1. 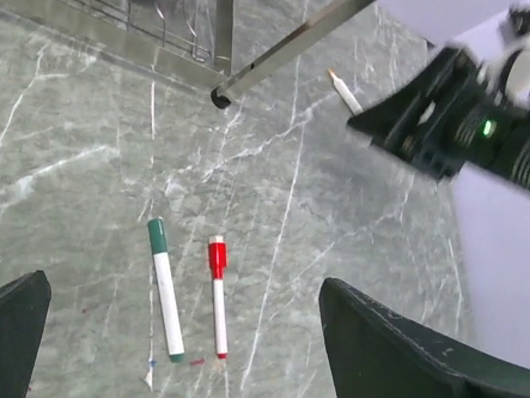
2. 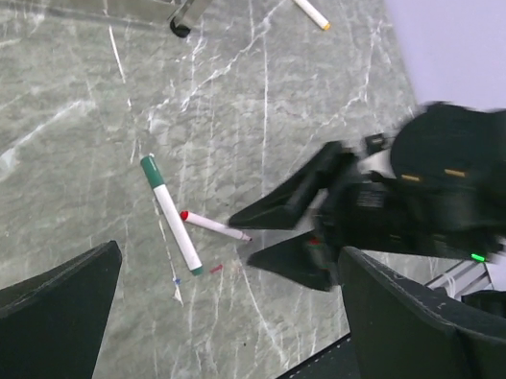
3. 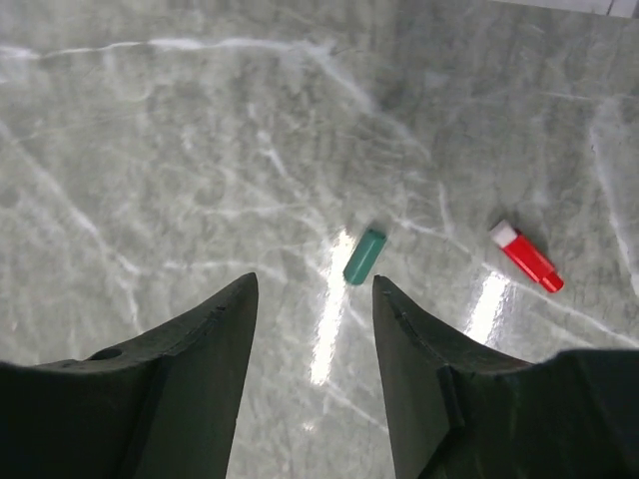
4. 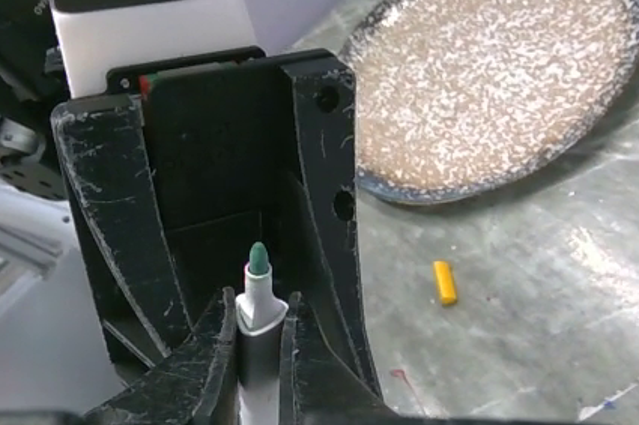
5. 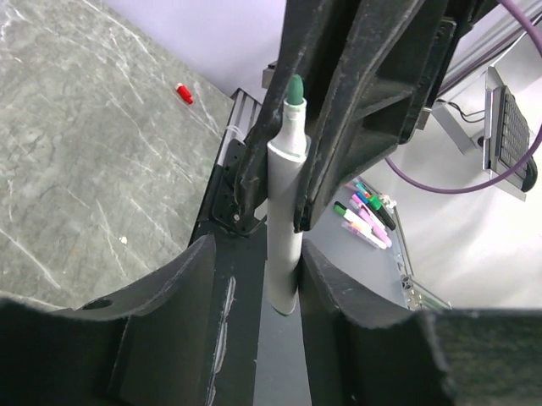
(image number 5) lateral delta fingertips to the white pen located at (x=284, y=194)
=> 10 mm right to line up with the white pen located at (x=284, y=194).
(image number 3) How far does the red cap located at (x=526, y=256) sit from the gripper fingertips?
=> Around 104 mm, I'd say.
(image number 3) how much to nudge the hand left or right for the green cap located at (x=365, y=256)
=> Approximately 25 mm right.
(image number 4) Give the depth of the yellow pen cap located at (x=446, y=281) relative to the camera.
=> Somewhere near 430 mm.
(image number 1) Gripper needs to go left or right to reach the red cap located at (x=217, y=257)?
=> Going by the photo, right.
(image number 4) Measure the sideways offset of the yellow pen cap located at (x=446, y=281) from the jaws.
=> Should be 121 mm right.
